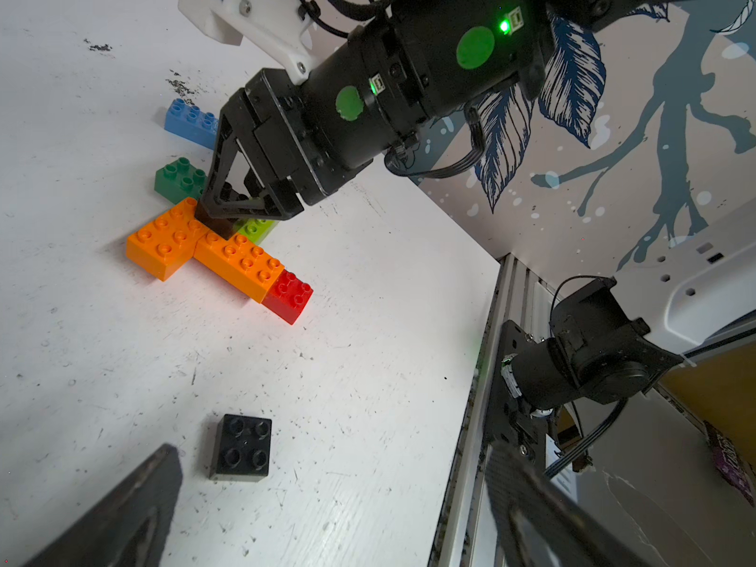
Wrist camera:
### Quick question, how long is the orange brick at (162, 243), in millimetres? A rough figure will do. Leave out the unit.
52

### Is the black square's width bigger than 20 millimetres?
yes

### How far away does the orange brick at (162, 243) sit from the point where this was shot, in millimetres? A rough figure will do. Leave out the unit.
224

